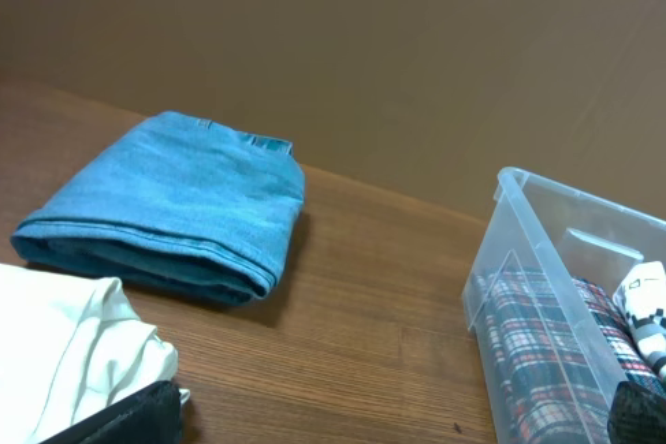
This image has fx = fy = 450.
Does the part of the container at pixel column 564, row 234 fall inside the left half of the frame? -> no
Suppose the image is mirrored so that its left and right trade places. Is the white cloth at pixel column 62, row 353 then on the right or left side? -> right
